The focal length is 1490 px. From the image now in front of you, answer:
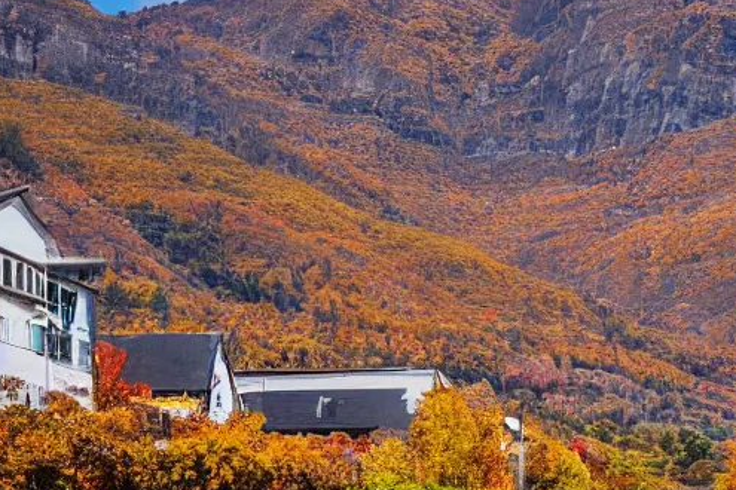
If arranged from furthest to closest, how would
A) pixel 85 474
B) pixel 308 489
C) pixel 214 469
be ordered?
pixel 308 489, pixel 214 469, pixel 85 474

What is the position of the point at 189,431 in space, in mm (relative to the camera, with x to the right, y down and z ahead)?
(-9225, 9651, 77182)

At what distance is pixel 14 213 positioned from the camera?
238 feet

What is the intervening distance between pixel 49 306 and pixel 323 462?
1936cm

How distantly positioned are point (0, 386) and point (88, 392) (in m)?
14.6

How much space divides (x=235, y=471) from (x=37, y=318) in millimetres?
24583

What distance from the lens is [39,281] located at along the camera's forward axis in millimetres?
72415

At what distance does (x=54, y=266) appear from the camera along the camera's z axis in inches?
3017

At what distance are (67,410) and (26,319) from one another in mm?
25845

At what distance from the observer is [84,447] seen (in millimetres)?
37671

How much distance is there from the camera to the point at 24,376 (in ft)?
226

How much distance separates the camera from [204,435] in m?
53.6

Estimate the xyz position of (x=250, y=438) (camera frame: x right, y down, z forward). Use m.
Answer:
(-4.85, 8.02, 61.59)

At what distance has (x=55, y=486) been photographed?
37973 millimetres

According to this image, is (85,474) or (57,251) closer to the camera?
(85,474)

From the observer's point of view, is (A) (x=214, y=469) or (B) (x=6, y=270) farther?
(B) (x=6, y=270)

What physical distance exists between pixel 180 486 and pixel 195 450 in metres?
1.45

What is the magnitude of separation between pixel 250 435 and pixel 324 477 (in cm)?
540

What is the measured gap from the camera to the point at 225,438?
170 feet

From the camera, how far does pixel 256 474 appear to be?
5062 centimetres

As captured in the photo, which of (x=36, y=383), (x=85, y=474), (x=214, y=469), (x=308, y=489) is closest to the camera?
(x=85, y=474)

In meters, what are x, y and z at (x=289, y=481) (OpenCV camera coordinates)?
(-3.04, 9.15, 57.45)

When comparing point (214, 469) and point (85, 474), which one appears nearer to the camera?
point (85, 474)
